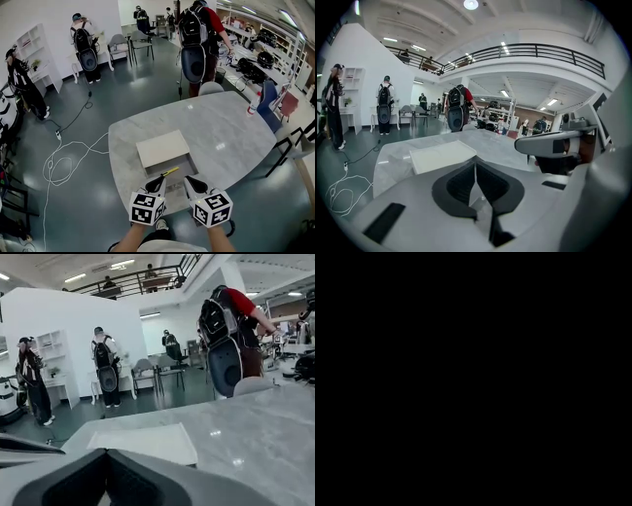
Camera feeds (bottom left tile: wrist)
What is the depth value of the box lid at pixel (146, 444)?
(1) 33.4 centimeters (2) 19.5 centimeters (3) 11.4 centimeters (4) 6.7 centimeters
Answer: 1
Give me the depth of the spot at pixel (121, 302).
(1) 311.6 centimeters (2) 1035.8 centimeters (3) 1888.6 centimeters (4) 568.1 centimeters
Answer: 1
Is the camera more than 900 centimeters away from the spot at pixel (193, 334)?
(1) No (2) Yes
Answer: 1
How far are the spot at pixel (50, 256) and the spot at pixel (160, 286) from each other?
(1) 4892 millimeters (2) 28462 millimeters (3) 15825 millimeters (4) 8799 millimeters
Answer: 1
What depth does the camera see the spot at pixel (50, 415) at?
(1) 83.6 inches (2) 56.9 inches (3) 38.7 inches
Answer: 1
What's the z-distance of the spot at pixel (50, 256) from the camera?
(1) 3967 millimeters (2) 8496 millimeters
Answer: 1
